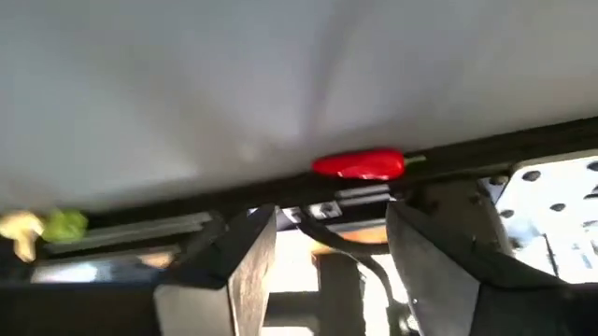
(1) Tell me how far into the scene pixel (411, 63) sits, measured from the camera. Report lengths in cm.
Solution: That's 13.2 cm.
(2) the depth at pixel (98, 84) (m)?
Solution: I'd estimate 0.142 m.
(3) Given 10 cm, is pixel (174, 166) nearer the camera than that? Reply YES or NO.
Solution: NO
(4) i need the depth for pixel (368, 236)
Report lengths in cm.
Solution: I'd estimate 21.4 cm.
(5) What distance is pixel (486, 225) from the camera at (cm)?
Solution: 15.4 cm, roughly.
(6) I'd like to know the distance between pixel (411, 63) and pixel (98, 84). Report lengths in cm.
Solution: It's about 14.4 cm.
